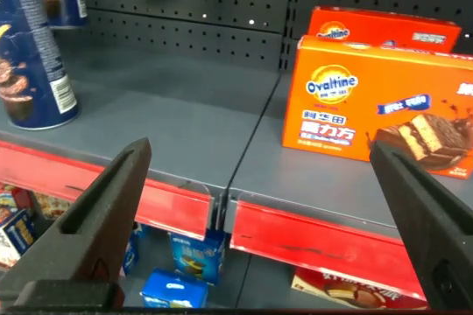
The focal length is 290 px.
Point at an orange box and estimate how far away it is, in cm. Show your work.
Location: (375, 27)
Endpoints: (311, 21), (458, 36)
Apparent span = sqrt((458 - 311)**2 + (36 - 21)**2) = 148 px
True span ~ 17.1 cm
Depth = focal length * true span / apparent span = 290 * 17.1 / 148 = 33.5 cm
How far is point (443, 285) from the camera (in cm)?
7.8
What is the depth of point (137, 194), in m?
0.108
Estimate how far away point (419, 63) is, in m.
0.218
